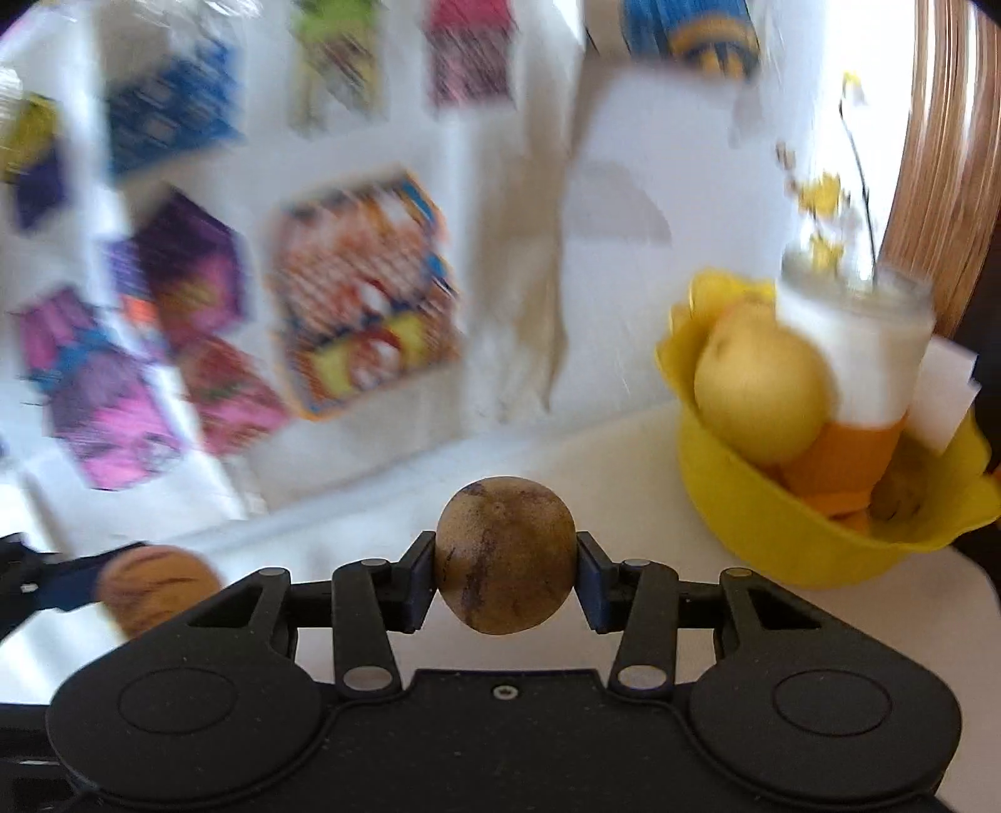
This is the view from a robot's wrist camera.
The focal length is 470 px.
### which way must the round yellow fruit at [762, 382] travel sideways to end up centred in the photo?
left

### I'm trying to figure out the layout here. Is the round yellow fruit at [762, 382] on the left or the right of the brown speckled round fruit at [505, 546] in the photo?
right

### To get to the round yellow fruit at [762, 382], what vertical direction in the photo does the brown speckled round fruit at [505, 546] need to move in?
up

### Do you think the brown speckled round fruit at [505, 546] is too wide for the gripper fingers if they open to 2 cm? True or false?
true

